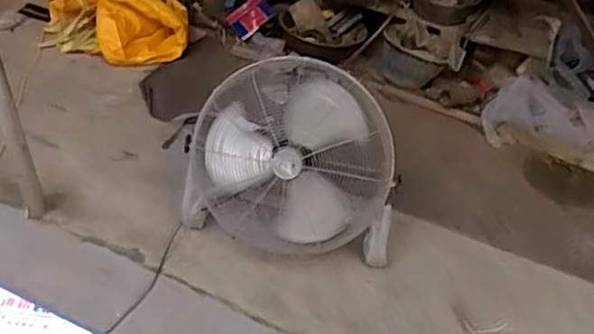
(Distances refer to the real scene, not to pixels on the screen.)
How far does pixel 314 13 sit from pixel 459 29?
60.8cm

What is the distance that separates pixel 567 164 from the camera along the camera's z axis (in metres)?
2.32

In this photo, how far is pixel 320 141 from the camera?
66.29 inches

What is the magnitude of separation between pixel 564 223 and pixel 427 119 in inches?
26.01

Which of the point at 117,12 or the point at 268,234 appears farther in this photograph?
the point at 117,12

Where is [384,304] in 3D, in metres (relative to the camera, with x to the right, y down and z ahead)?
(0.252, 0.398, 1.829)

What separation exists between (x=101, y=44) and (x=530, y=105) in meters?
1.75

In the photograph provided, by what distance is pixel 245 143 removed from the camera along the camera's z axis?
68.10 inches

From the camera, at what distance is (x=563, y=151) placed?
235.1 cm

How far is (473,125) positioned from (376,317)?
0.97 m

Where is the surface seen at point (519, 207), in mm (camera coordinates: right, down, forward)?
(763, 138, 2171)

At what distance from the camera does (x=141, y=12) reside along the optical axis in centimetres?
261.2

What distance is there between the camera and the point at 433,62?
2502 millimetres

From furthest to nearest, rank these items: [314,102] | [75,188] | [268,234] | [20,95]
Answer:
[20,95], [75,188], [268,234], [314,102]

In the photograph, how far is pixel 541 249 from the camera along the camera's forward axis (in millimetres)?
2034

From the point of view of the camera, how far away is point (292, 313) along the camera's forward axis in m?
1.86

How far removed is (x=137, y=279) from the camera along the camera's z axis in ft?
6.15

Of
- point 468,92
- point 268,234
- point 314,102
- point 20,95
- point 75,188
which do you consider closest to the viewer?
point 314,102

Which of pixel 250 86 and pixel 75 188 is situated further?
pixel 75 188

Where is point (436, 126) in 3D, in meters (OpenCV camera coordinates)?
(0.544, -0.157, 2.471)

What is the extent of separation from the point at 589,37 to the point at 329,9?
3.452 ft

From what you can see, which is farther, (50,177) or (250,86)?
(50,177)

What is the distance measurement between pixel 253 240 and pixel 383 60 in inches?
40.20
